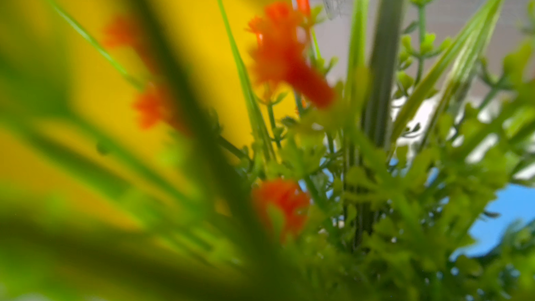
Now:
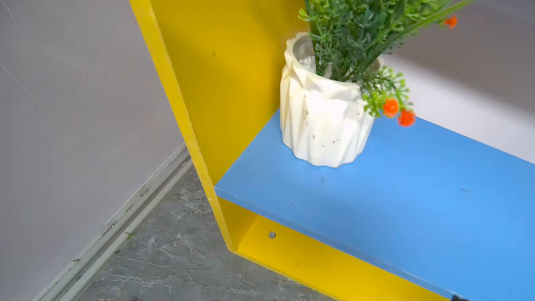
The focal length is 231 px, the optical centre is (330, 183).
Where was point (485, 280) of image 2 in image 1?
out of view
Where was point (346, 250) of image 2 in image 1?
out of view
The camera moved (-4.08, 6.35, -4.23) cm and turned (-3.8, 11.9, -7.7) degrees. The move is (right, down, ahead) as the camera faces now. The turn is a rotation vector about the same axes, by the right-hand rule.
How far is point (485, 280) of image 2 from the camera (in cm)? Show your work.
Match in image 1: out of view, so can't triangulate
Depth by eye ~ 19.1 cm
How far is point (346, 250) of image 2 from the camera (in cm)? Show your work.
Match in image 1: out of view, so can't triangulate
Depth by eye ~ 18.9 cm
